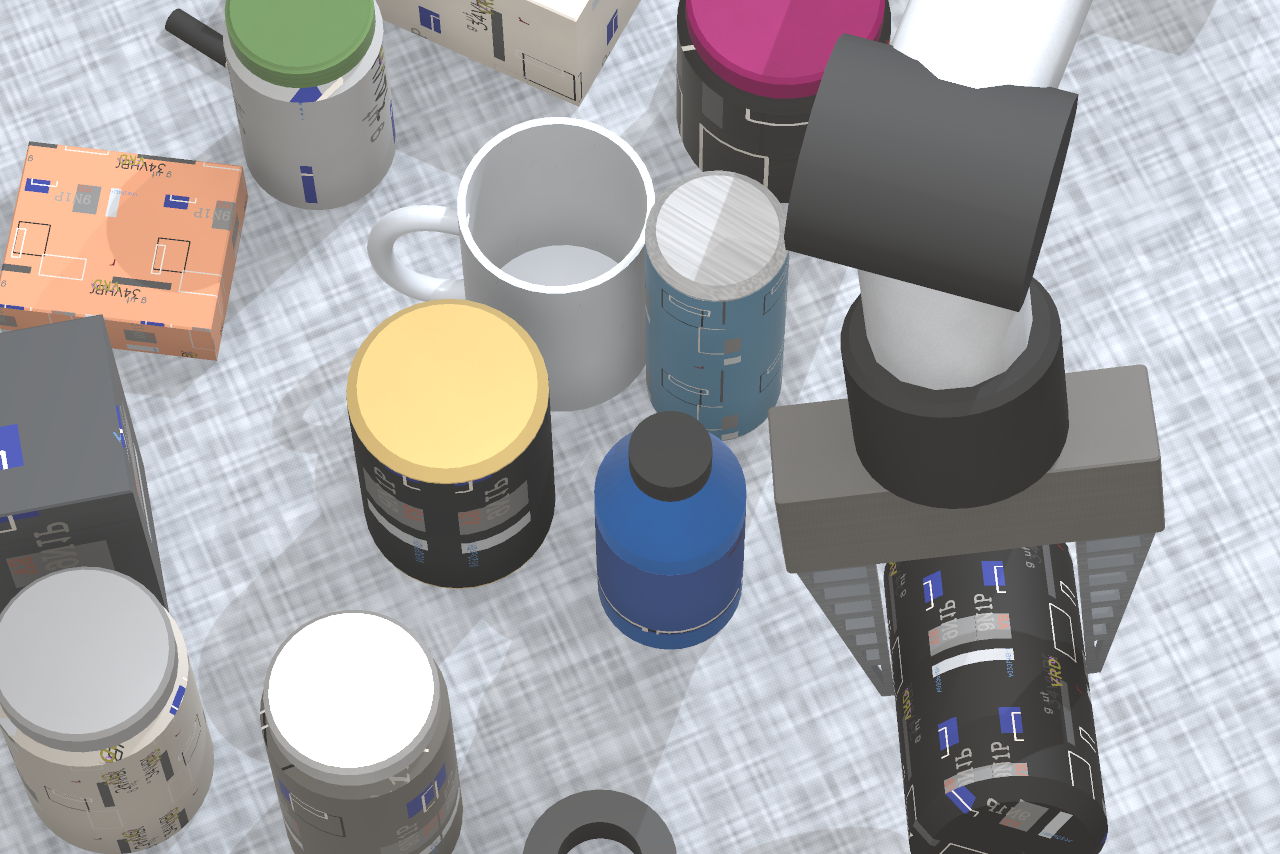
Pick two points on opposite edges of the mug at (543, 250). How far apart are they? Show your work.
Physical size ≈ 7.9 cm
Edges: (499, 309), (627, 143)
Size in the image = √((627 - 499)² + (309 - 143)²) = 210 px
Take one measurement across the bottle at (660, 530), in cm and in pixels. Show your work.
Physical size ≈ 5.4 cm
Edges: (595, 530), (744, 530)
Size in the image = 744 - 595 = 149 px
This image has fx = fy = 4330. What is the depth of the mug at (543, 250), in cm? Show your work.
Depth = focal length × physical size / size in the image = 4330 × 7.9 / 210 = 162.9 cm
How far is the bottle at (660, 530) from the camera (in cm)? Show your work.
Depth = focal length × physical size / size in the image = 4330 × 5.4 / 149 = 156.9 cm
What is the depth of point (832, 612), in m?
1.454
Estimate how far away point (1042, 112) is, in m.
1.279
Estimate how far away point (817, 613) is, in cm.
165.6
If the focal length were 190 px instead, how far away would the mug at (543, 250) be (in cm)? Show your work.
Depth = focal length × physical size / size in the image = 190 × 7.9 / 210 = 7.1 cm
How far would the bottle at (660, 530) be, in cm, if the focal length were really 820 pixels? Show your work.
Depth = focal length × physical size / size in the image = 820 × 5.4 / 149 = 29.7 cm
